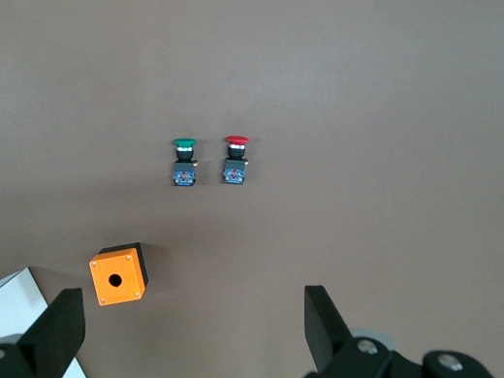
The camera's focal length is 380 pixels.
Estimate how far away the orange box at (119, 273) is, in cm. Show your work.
Actual size: about 8.5 cm
Edges: (93, 280), (144, 268)
Size in the image = sqrt((144 - 93)^2 + (280 - 268)^2) = 52 px
Distance = focal length * actual size / size in the image = 380 * 8.5 / 52 = 62.1 cm
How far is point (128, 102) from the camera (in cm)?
64.9
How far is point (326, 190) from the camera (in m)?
0.658
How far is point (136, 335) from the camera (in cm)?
69.1
